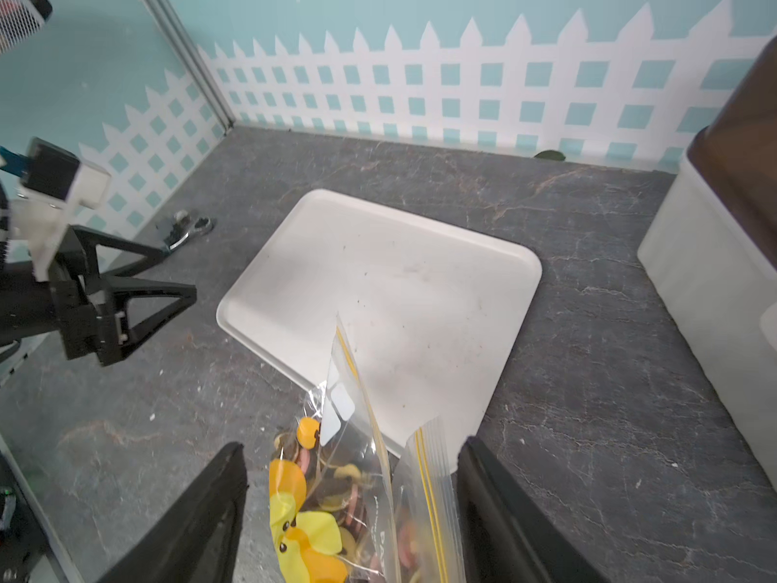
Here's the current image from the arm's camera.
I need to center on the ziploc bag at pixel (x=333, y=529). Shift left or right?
Left
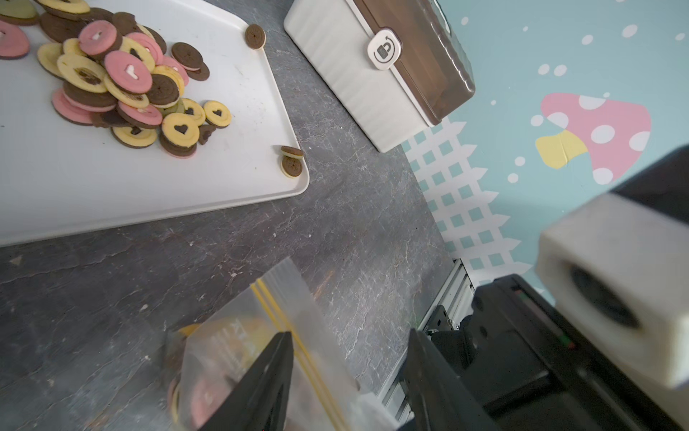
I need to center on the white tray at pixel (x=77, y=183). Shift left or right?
Left
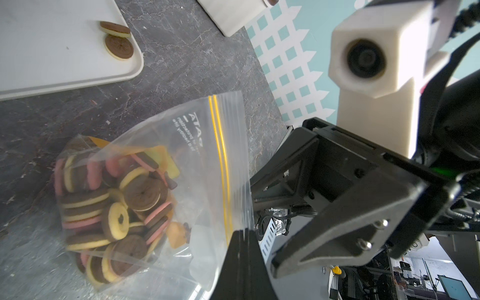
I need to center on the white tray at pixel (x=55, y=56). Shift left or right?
Left
